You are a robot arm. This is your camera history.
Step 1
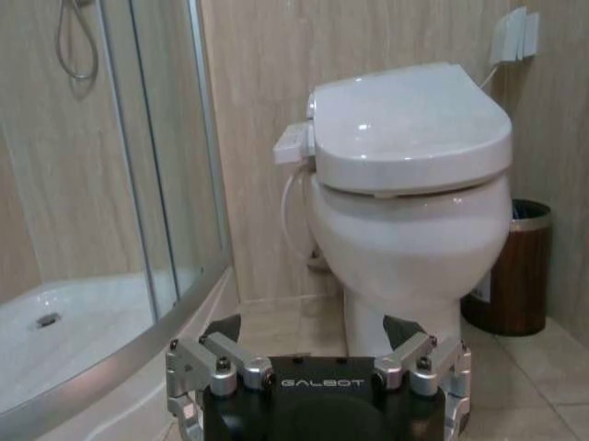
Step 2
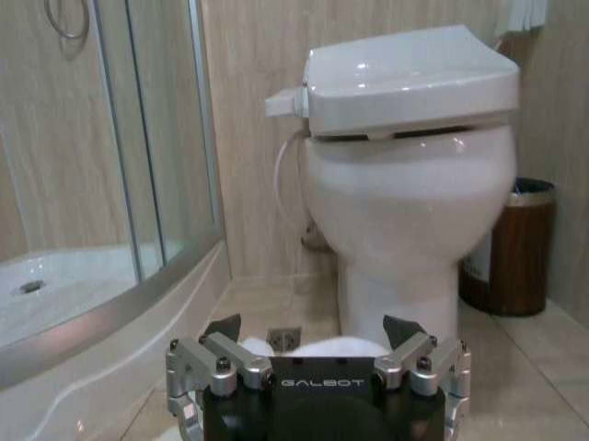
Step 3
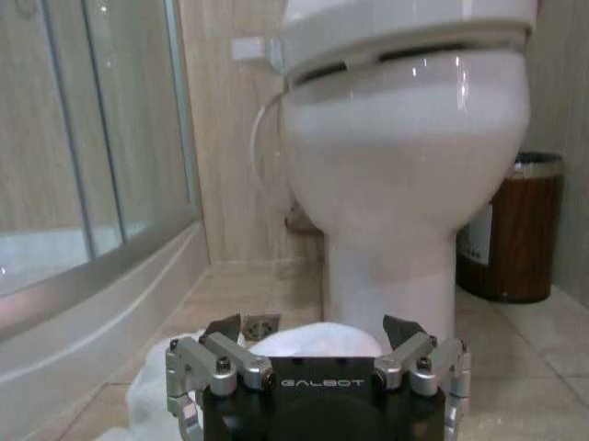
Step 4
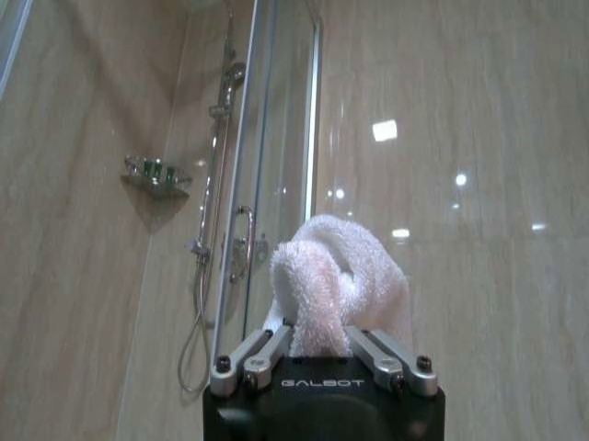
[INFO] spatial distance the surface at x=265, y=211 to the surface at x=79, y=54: 1.031 m
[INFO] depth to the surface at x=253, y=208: 0.853 m
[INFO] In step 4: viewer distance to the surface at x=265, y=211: 0.894 m
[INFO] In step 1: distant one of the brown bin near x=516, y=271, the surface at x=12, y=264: the surface at x=12, y=264
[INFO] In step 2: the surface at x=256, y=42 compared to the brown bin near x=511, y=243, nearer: the brown bin near x=511, y=243
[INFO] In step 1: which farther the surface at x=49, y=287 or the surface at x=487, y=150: the surface at x=49, y=287
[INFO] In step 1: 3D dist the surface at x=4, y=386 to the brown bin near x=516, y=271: 1.497 m
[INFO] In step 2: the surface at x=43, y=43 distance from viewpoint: 1.142 m
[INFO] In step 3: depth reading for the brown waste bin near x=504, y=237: 0.769 m
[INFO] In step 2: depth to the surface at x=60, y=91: 1.167 m
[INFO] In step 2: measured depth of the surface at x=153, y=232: 0.806 m
